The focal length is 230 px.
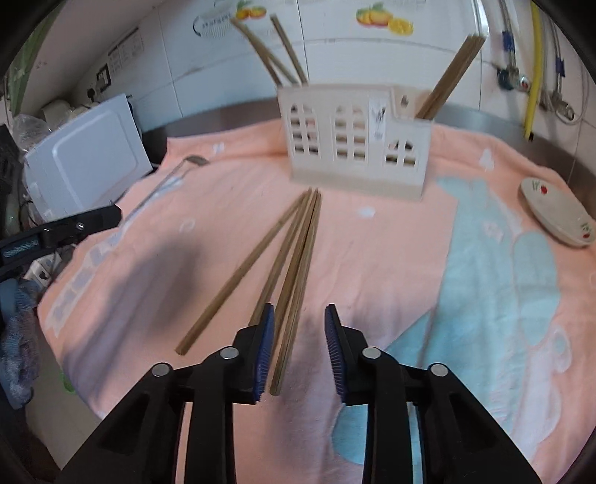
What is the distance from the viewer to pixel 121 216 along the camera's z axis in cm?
14.1

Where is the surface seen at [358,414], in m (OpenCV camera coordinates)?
(0.039, 0.102, 0.115)

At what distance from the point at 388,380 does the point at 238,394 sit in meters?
0.048

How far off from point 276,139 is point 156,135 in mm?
372

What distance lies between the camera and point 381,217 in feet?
0.808

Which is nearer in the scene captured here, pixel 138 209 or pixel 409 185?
pixel 409 185

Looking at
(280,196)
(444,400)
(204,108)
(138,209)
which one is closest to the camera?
(444,400)

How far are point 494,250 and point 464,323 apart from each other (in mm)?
113

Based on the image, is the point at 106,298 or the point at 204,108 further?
the point at 204,108

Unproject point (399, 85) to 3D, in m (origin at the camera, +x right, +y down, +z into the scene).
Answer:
(0.180, -0.297, 0.294)

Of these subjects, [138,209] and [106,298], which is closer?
[106,298]

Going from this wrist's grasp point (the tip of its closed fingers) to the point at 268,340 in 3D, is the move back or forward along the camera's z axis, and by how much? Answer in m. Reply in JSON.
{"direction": "back", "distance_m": 0.033}

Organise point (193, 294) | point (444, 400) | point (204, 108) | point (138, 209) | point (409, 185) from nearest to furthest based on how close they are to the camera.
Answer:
1. point (444, 400)
2. point (193, 294)
3. point (409, 185)
4. point (138, 209)
5. point (204, 108)

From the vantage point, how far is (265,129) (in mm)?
391

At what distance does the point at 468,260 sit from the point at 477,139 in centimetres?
27.8

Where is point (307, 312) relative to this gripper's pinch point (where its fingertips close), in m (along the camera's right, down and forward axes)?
(0.007, 0.010, 0.045)

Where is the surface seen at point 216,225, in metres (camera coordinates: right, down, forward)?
(-0.101, -0.035, 0.274)

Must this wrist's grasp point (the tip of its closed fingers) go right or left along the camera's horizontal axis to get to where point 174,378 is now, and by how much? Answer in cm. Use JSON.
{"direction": "left", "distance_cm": 4.3}

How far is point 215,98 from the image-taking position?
40.0 cm

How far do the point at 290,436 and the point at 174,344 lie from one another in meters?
0.119

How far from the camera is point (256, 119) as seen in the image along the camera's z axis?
39.8 centimetres

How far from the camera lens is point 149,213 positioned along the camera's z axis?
0.322m

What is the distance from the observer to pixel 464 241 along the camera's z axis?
203mm

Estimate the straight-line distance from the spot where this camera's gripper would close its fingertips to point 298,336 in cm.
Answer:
4.0

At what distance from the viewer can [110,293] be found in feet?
0.690

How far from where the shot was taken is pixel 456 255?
19.1 cm

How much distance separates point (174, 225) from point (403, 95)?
35.5 centimetres
